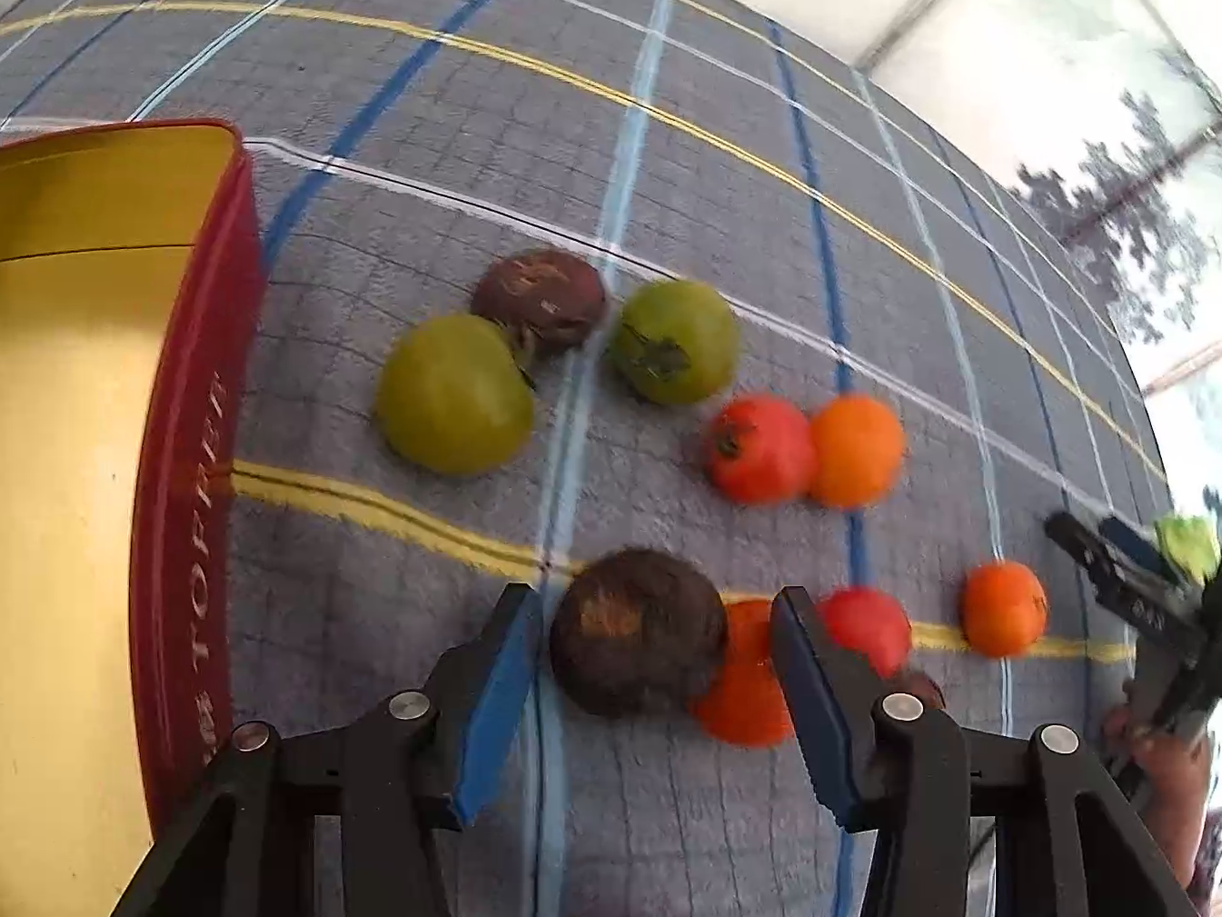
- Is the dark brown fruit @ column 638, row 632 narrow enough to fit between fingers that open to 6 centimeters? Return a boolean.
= true
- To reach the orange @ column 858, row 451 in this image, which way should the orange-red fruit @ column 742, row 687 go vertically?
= up
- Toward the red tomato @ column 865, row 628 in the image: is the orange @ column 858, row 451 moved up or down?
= down
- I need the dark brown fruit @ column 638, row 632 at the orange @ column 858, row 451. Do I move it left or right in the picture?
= right
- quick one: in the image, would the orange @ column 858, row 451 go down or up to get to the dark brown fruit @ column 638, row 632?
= down
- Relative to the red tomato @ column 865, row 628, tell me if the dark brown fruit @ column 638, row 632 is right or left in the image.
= left
